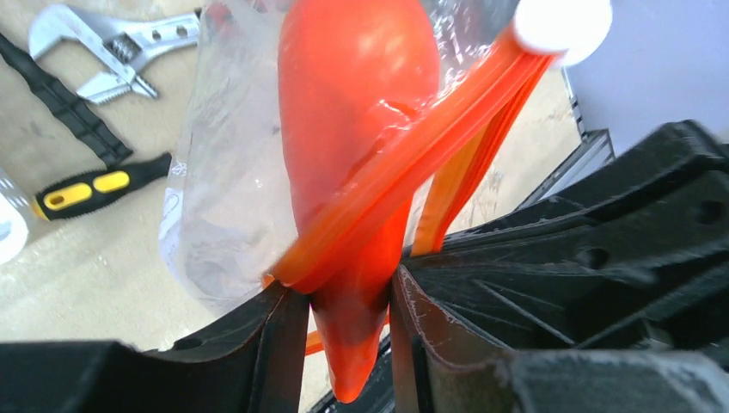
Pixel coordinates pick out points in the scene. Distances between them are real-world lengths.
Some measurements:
Distance from the point at (310, 168) to the point at (169, 128)? The distance is about 10.9 inches.
Of the point at (709, 22) and the point at (153, 107), is the latter farther from the camera? Yes or no? No
Length of the straight line joining the point at (700, 89) and the point at (412, 261)? About 24.7 inches apart.
Give the 3D distance separating the point at (709, 22) and the point at (58, 155). They're about 29.4 inches apart.
Now determine: the point at (169, 128) or the point at (700, 89), which is farther from the camera? It's the point at (700, 89).
If you measured from the camera, would the point at (412, 261) or the point at (58, 155) be closer? The point at (412, 261) sits closer.
